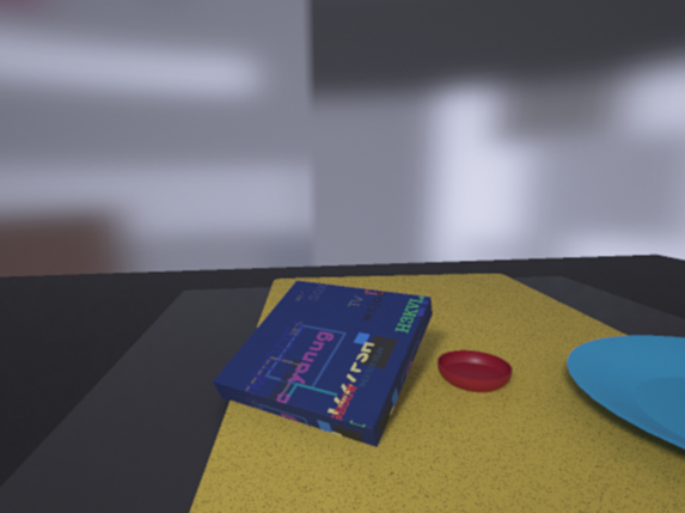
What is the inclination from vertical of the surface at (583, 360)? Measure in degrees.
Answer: 64
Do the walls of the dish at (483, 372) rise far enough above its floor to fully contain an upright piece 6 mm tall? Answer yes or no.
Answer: Yes.
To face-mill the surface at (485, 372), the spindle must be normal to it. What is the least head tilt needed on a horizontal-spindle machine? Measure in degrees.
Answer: 89
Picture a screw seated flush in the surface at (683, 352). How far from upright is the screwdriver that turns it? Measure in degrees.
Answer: 26
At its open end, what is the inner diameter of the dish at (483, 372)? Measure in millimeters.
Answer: 60
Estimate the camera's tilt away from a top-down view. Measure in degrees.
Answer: 80
